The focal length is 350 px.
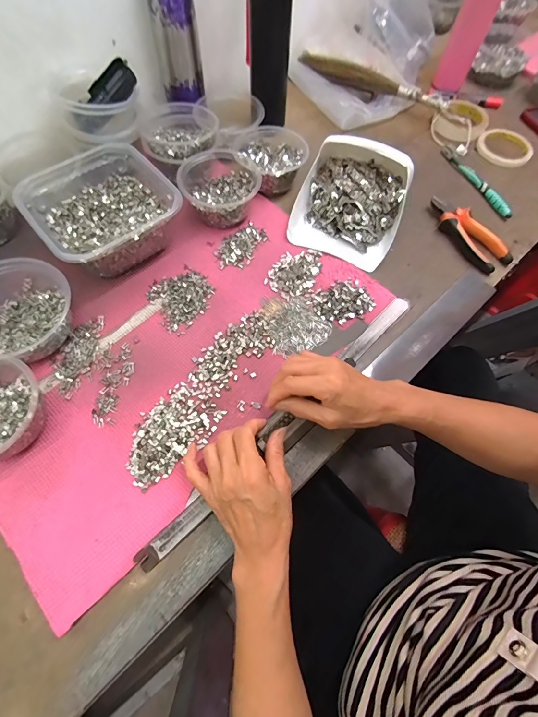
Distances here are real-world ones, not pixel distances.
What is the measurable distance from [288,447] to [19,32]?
62.4cm

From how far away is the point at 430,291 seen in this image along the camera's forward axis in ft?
1.65

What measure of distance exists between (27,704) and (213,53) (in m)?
0.88

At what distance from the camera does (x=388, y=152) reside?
493mm

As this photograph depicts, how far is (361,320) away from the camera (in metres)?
0.46

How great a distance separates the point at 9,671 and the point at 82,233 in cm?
48.4

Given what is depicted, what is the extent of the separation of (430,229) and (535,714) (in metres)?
0.55

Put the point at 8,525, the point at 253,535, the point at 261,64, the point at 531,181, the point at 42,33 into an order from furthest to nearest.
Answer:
the point at 531,181 → the point at 261,64 → the point at 42,33 → the point at 8,525 → the point at 253,535

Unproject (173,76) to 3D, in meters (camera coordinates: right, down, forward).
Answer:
(-0.156, -0.460, 0.564)

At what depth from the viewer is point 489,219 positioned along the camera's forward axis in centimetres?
57.7

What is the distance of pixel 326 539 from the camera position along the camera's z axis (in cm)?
54.6

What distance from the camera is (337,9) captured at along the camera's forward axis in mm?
704

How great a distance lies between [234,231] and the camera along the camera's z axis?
1.708ft

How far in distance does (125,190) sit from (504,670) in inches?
25.85

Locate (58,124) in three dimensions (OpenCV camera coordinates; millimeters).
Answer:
(-299, -332, 491)

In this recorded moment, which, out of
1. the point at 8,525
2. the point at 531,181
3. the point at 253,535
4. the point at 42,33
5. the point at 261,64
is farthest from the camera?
the point at 531,181

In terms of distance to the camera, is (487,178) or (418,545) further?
(487,178)

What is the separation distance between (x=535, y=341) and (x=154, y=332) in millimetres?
938

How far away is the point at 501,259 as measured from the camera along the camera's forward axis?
20.52 inches

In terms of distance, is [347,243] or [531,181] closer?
[347,243]

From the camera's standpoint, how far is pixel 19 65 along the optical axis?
0.46 m

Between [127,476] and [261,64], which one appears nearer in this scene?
[127,476]

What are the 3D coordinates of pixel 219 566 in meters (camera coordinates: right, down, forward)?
(-0.050, 0.211, 0.352)
